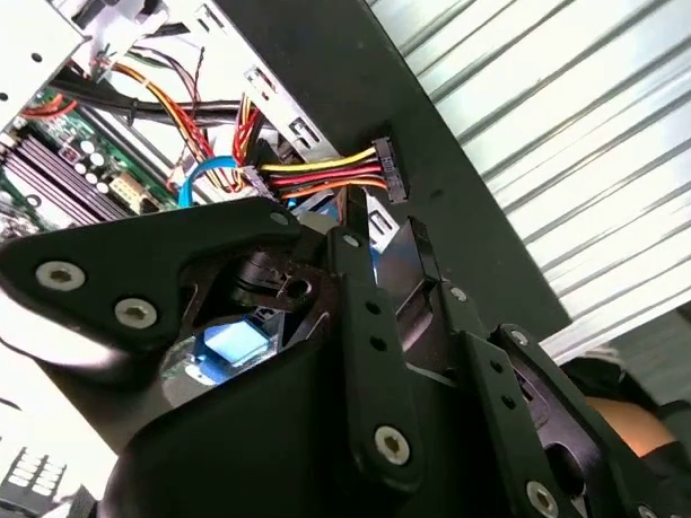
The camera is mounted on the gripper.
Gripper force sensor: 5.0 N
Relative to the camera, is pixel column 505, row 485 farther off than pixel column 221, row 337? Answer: No.
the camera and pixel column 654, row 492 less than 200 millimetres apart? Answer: Yes.
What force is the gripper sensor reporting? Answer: The gripper sensor is reporting a force of 5.0 N.
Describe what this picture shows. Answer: A black robotic gripper is in front of an open computer case with a circuit board and colourful wires, beside a pale ridged surface.
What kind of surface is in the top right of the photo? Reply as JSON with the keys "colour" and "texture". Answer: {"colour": "silvery white", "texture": "ridged"}
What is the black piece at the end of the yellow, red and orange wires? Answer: It is a black cable connector.
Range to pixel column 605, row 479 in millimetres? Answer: 88
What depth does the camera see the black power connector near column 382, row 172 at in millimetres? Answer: 149
